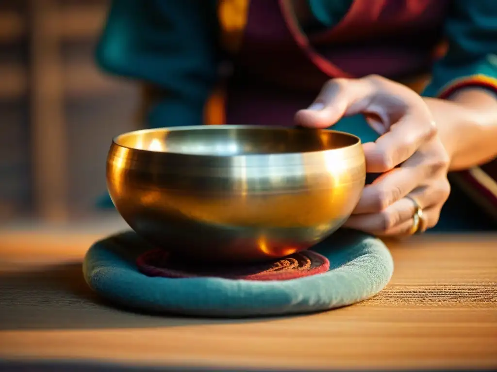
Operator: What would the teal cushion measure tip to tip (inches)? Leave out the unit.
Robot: 6.4
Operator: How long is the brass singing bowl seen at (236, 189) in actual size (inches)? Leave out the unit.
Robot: 5.5
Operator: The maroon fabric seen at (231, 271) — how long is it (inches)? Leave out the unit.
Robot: 4.3
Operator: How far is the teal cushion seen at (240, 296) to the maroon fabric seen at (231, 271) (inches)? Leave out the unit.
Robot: 1.7
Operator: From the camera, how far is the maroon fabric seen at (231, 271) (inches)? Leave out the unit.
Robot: 20.9
